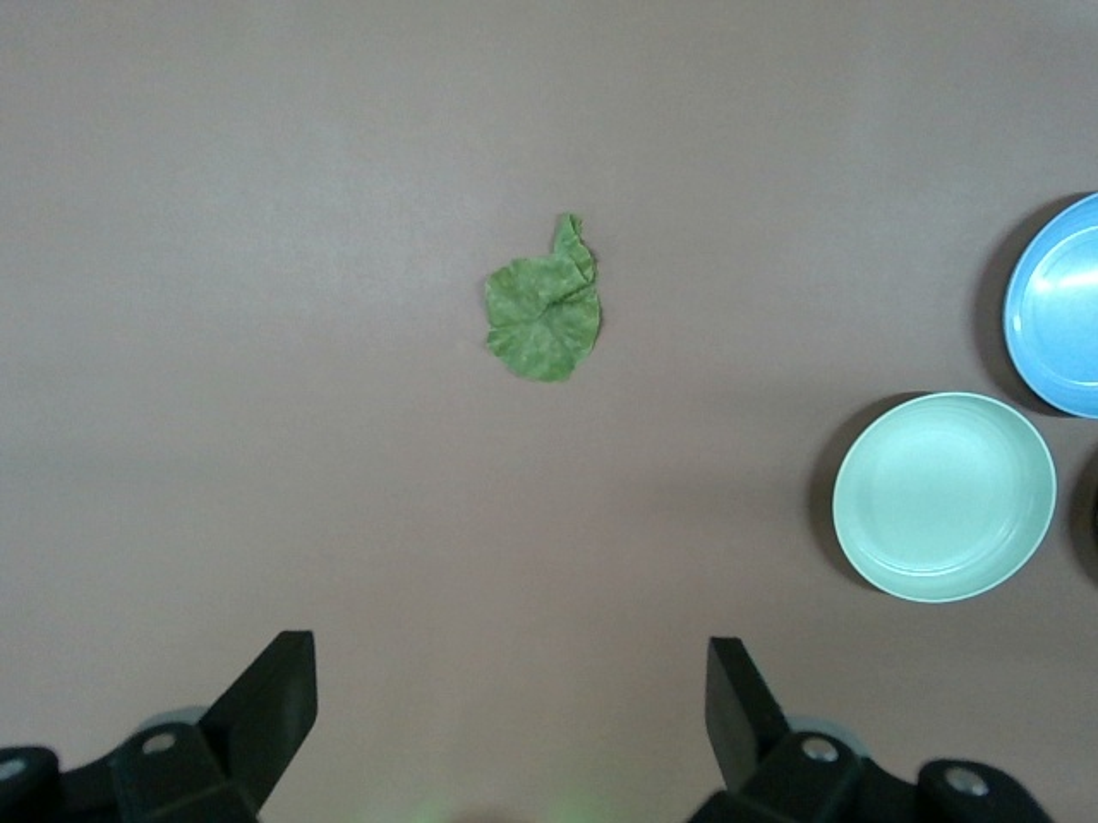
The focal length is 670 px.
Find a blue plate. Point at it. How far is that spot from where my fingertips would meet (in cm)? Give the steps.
Where the fingertips would meet: pixel (512, 670), depth ≈ 16.4 cm
Blue plate: pixel (1050, 318), depth ≈ 58.0 cm
Ahead = object depth - fingertip depth = 58.0 - 16.4 = 41.6 cm
Right of the fingertips ≈ 44.8 cm
Down from the fingertips ≈ -15.1 cm
Straight-line distance = √(ahead² + right² + down²) = √(41.6² + 44.8² + (-15.1)²) = 63.0 cm
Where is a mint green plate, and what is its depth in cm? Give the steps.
Location: (944, 504)
Opposite edges: (865, 576), (1024, 417)
Size in the image = √((1024 - 865)² + (576 - 417)²) = 225 px
Actual size ≈ 19.6 cm
Depth = focal length × actual size / size in the image = 670 × 19.6 / 225 = 58.4 cm
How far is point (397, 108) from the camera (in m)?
0.580
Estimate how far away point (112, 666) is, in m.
0.677
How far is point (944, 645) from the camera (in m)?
0.644
